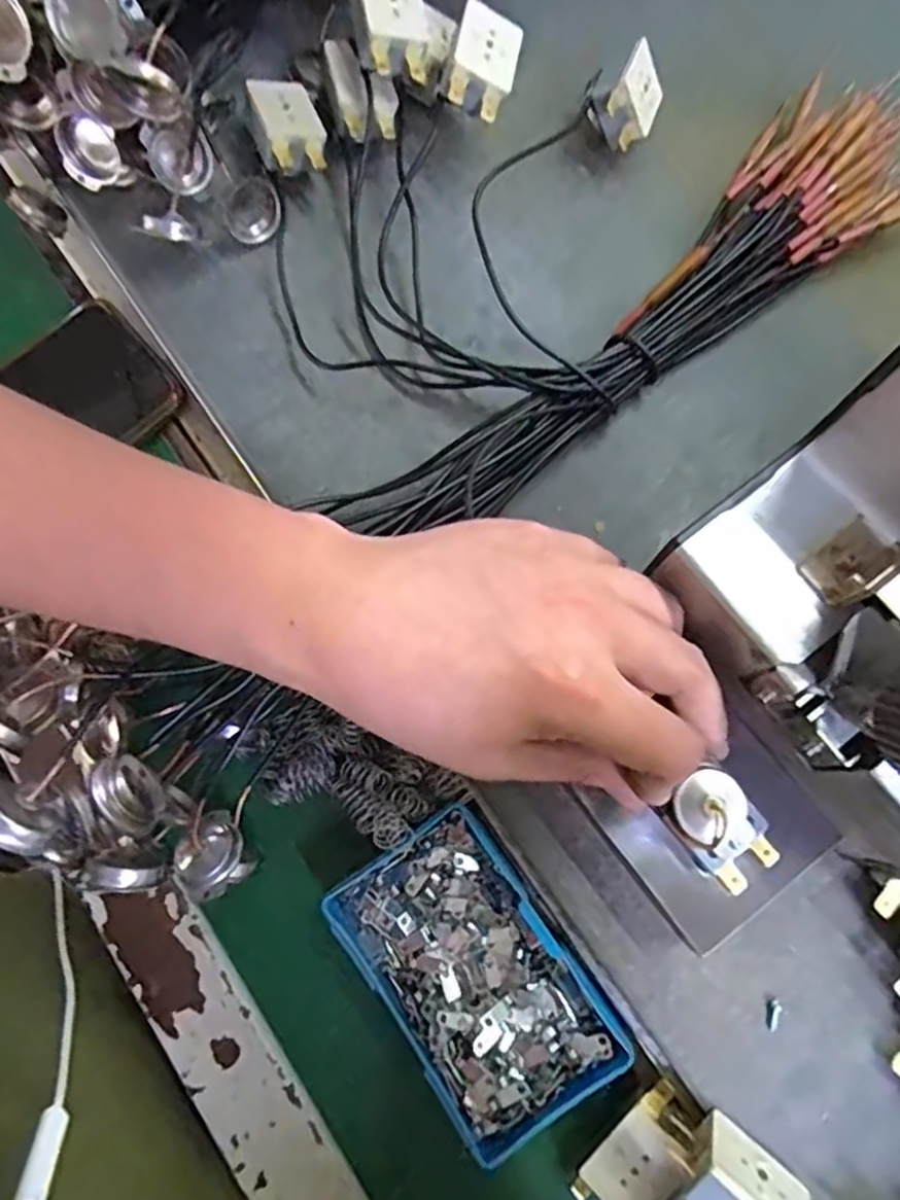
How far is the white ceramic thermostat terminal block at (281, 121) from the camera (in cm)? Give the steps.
Endpoints: (286, 81), (286, 176)
True span ≈ 4.4 cm
Apparent span = 176 − 81 = 95 px
Focal length ≈ 710 px
Depth = focal length × true span ÷ apparent span = 710 × 4.4 ÷ 95 = 32.9 cm
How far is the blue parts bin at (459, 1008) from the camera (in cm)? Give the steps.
Endpoints: (382, 854), (565, 1115)
True span ≈ 13.2 cm
Apparent span = √((565 − 382)² + (1115 − 854)²) = 319 px
Depth = focal length × true span ÷ apparent span = 710 × 13.2 ÷ 319 = 29.4 cm
